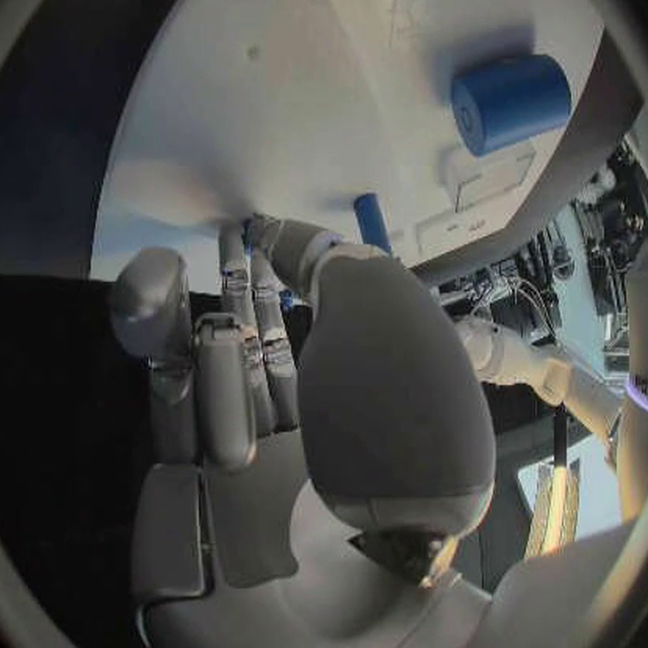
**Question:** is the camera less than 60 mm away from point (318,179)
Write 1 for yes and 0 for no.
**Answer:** 0

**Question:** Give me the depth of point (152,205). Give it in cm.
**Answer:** 7.5

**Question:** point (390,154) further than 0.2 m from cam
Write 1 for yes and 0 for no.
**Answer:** 0

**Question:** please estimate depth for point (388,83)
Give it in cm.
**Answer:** 6.1

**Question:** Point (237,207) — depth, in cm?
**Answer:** 10.4

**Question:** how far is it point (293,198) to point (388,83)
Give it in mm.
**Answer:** 72

